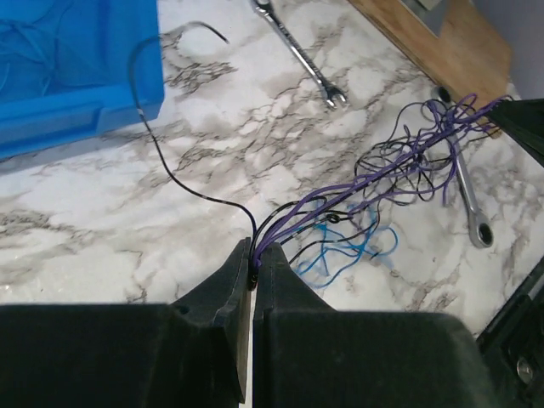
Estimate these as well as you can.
What depth does the camera see the spot at [165, 49] at?
about 11.3 in
What depth does the camera see the spot at [149, 235] at?
about 9.6 in
What depth does the camera see the spot at [7, 296] at?
about 7.8 in
